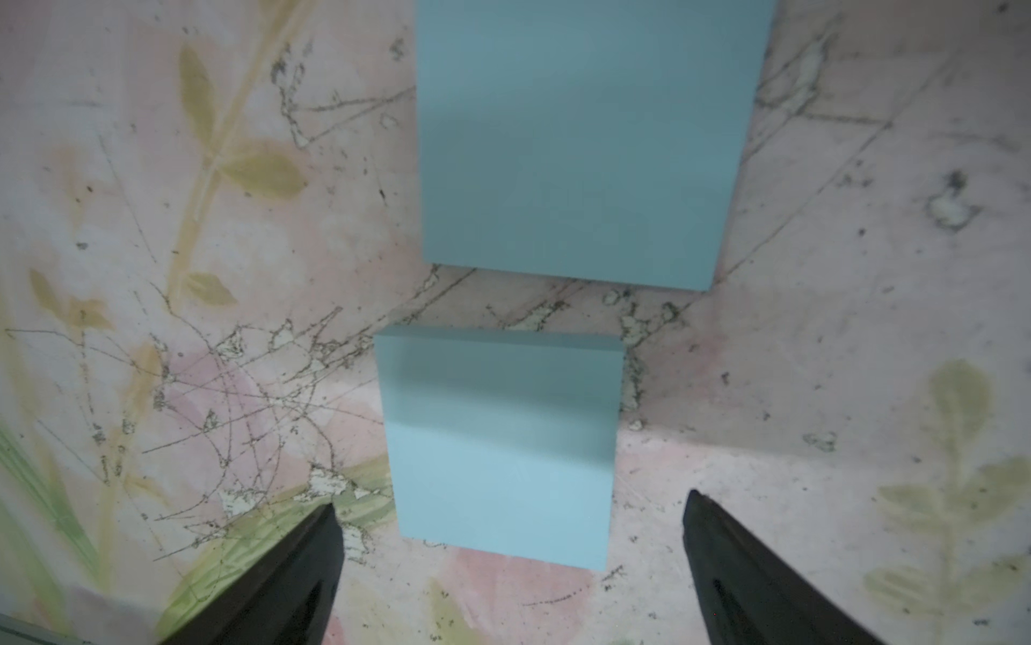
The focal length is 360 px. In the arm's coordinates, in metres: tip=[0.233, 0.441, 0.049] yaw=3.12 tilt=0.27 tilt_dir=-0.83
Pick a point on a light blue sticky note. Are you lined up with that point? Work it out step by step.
Light blue sticky note: pixel (499, 404)
Spot straight below the gripper: (525, 463)
Offset right in the picture ≈ -0.008 m
Offset up in the picture ≈ 0.020 m
Picture right, in the arm's axes = (cos(yaw), sin(yaw)) = (cos(3.12), sin(3.12)) = (-1.000, 0.022)
Picture up, in the arm's axes = (-sin(yaw), cos(yaw)) = (-0.022, -1.000)
Move = offset right · picture right + offset up · picture up = -0.008 · (-1.000, 0.022) + 0.020 · (-0.022, -1.000) = (0.008, -0.020) m
Target = tip + move = (0.233, 0.441) + (0.008, -0.020) = (0.241, 0.421) m
Distance to move = √(0.008² + (-0.020)²) = 0.022 m
Lined up (within 0.02 m)? 0.022 ≥ 0.02, so no
